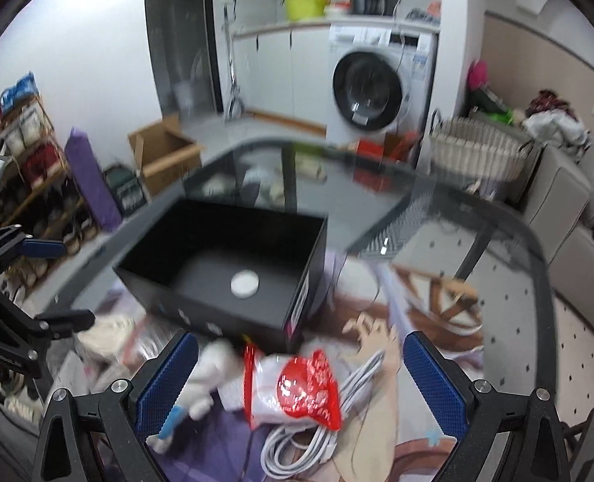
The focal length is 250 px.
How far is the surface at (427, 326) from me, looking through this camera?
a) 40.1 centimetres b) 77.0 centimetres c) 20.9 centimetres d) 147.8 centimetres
c)
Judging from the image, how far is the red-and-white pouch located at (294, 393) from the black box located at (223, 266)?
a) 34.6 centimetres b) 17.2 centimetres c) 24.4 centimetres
b)
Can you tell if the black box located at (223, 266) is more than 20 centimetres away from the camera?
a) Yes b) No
a)
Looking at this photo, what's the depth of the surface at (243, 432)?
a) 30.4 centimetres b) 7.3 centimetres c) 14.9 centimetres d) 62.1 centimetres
c)
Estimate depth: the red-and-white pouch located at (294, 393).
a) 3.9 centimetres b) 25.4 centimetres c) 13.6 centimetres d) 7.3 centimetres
c)
